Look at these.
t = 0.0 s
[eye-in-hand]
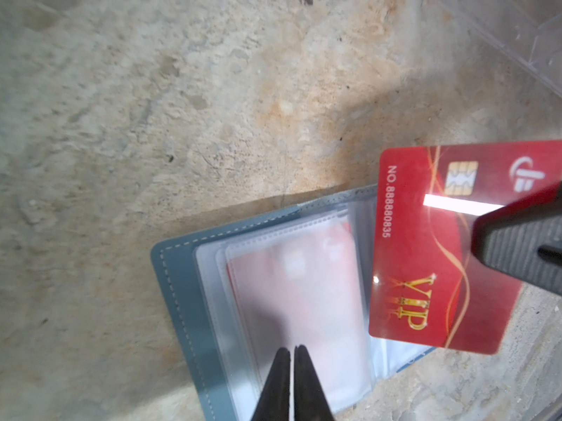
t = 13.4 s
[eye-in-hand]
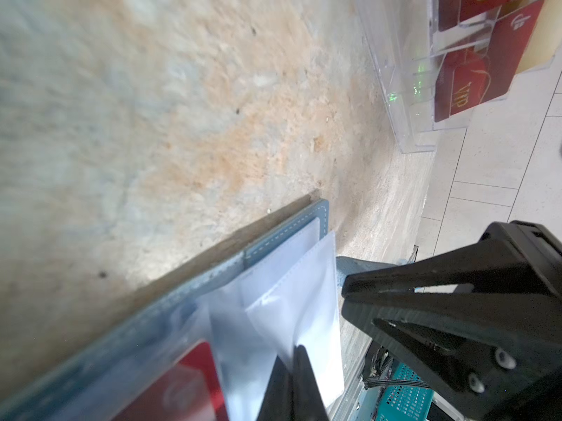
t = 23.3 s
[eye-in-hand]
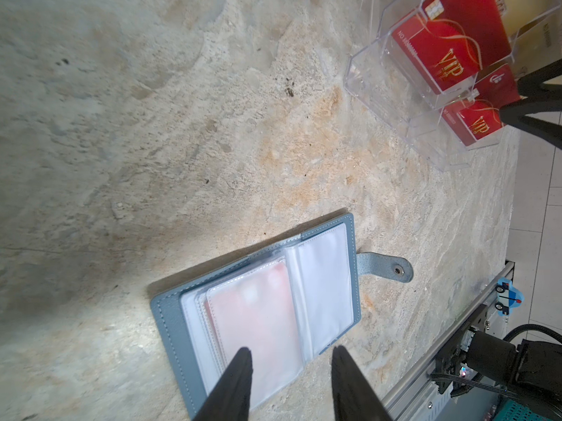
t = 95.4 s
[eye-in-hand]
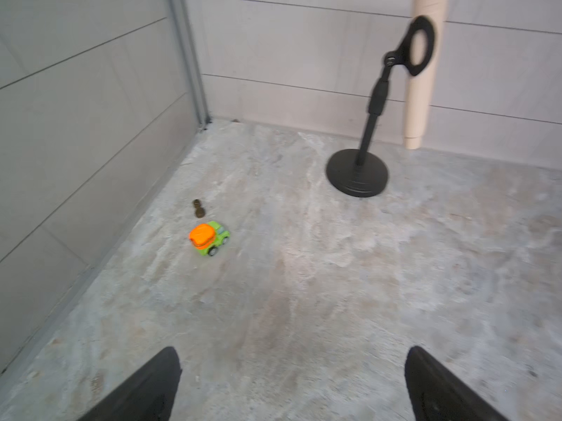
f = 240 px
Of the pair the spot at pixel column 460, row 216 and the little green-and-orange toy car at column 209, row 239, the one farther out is the spot at pixel column 460, row 216.
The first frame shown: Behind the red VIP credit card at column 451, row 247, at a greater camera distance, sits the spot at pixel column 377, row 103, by one inch.
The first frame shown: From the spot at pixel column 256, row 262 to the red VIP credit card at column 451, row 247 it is three inches.
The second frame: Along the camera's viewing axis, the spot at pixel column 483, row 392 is four inches out.
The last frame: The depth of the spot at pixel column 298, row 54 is eighteen inches.
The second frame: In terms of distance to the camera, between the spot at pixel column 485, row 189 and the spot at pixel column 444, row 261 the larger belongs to the spot at pixel column 485, row 189.
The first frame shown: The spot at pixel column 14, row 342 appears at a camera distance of three inches.
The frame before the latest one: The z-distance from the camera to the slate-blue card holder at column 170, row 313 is five inches.
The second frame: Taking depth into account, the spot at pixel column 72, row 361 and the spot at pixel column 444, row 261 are five inches apart.
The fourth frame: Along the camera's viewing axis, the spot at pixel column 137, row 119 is seventeen inches out.
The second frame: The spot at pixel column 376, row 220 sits nine inches from the camera.
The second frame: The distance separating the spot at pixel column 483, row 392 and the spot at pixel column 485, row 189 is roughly twenty-four inches.
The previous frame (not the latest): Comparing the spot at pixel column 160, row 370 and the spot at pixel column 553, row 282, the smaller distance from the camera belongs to the spot at pixel column 160, row 370.
